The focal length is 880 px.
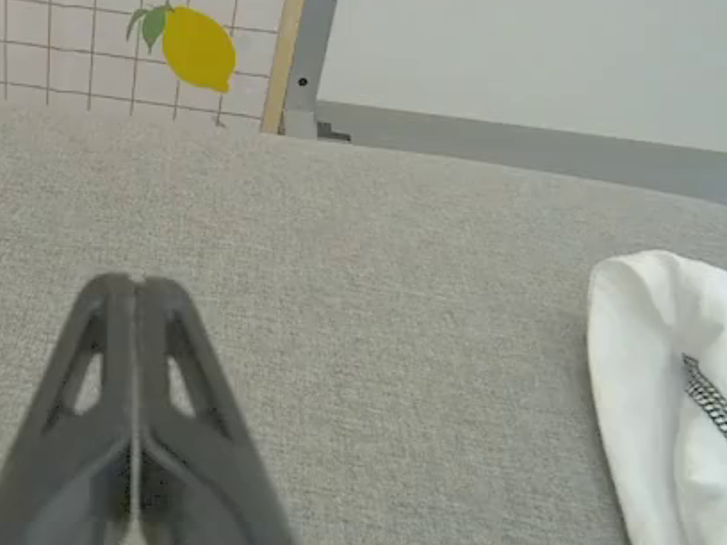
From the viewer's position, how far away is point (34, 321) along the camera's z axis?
0.291 m

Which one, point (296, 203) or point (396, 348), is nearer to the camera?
point (396, 348)

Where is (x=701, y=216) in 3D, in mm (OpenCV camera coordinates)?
(166, -30, 511)

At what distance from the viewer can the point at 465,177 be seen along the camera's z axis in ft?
1.568

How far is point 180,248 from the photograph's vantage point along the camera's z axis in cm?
35.1

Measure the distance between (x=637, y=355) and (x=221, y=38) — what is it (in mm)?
689

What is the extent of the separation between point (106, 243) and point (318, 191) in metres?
0.117

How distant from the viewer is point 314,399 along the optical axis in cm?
30.1

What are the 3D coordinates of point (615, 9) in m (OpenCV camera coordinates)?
(0.286, -0.309, 1.135)

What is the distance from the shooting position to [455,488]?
28.8 centimetres

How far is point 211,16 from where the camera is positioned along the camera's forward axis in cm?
91.4

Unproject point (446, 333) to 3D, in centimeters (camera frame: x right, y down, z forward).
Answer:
(2.9, 2.3, 35.1)

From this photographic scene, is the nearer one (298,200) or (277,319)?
(277,319)

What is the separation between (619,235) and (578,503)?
0.624ft

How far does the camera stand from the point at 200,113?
37.76 inches

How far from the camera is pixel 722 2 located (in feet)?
3.751

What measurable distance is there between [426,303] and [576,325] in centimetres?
5.9

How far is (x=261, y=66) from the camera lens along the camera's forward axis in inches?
37.62

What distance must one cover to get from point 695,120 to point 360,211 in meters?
0.929

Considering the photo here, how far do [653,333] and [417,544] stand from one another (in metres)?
0.130
